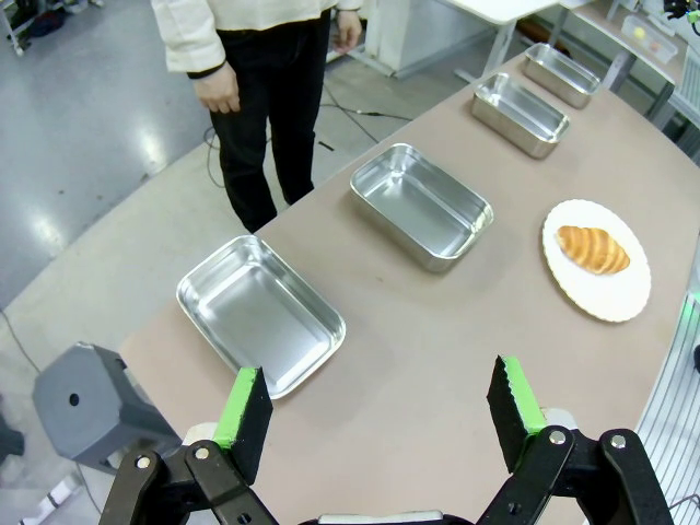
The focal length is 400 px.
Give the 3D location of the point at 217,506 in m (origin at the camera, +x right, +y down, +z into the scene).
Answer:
(-0.030, 0.053, 0.074)

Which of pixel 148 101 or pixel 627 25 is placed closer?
pixel 627 25

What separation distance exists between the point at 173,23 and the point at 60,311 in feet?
4.473

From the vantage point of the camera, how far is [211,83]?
724mm

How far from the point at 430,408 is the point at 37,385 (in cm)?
101.9

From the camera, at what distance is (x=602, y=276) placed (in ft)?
1.787

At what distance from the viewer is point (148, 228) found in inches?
62.30

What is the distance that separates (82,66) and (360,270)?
296.0 centimetres

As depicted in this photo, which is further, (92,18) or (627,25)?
(92,18)

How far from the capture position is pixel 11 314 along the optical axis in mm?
1328

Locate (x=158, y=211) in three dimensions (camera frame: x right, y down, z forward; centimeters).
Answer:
(-85.6, -25.3, 162.2)

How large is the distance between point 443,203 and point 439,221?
29 mm

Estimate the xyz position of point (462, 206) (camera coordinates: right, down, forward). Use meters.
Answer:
(0.164, -0.090, 0.558)

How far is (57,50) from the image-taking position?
2308 millimetres

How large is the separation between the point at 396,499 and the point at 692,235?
2.613 ft

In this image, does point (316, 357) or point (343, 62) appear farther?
point (343, 62)

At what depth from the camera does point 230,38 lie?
724 mm

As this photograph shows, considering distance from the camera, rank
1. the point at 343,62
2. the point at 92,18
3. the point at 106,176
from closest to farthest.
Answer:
the point at 106,176
the point at 343,62
the point at 92,18

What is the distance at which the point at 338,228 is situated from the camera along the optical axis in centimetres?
55.4

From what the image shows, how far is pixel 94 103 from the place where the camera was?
1957 mm

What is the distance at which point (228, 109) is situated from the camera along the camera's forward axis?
2.664 feet

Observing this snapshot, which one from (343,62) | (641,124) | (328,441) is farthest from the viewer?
(343,62)

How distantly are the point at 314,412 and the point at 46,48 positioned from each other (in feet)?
12.659
